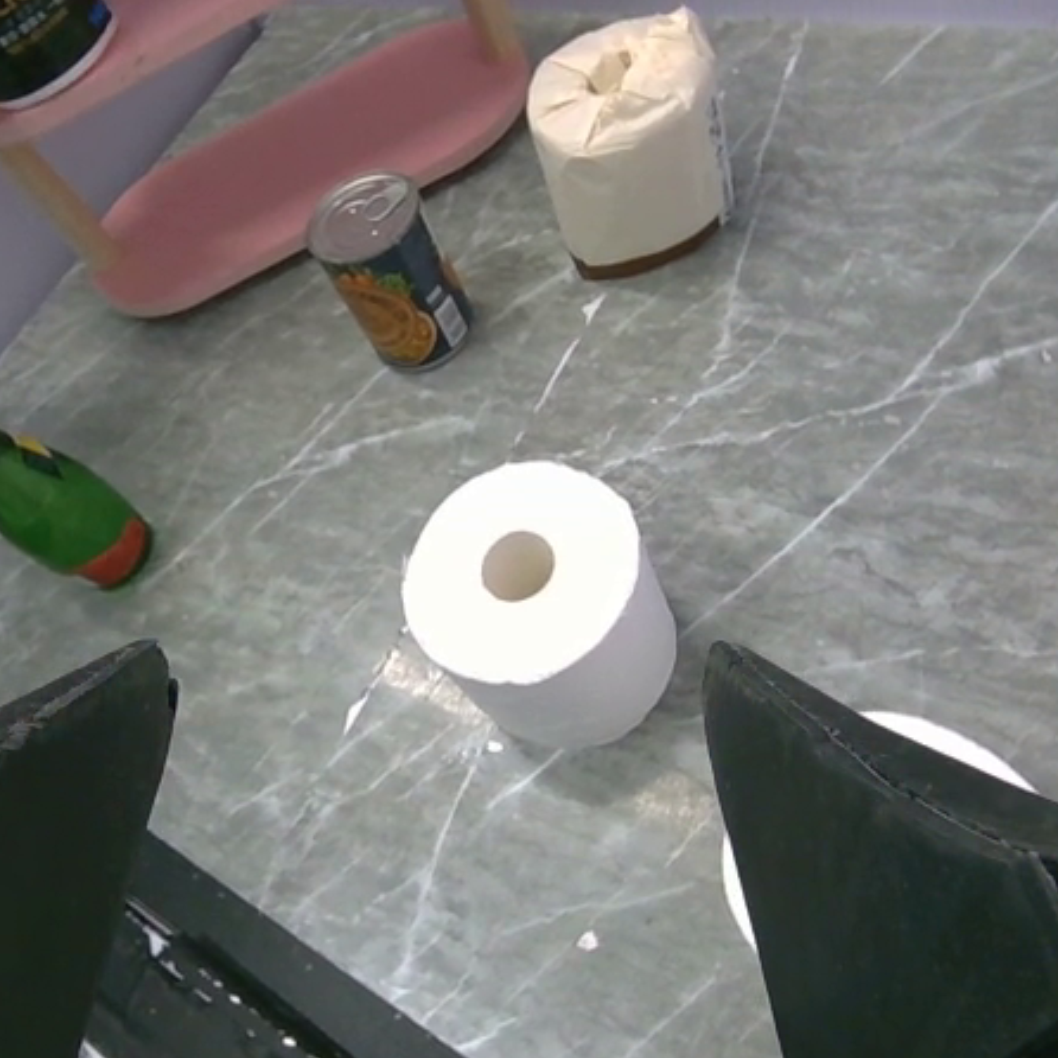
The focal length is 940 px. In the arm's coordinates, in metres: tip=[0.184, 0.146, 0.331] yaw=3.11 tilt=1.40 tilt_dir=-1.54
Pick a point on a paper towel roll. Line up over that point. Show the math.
Paper towel roll: pixel (530, 591)
Spot straight below the gripper: (709, 930)
Gap right in the image ≈ -0.052 m
Gap up in the image ≈ 0.137 m
Image right, in the arm's axes = (cos(yaw), sin(yaw)) = (cos(3.11), sin(3.11)) = (-1.000, 0.032)
Image up, in the arm's axes = (-sin(yaw), cos(yaw)) = (-0.032, -1.000)
Move = gap right × image right + gap up × image up = -0.052 × (-1.000, 0.032) + 0.137 × (-0.032, -1.000) = (0.048, -0.139) m
Target = tip + move = (0.184, 0.146) + (0.048, -0.139) = (0.232, 0.007) m
Length of the move = √(0.048² + (-0.139)²) = 0.147 m
Lined up already (within 0.02 m)? 0.147 ≥ 0.02, so no
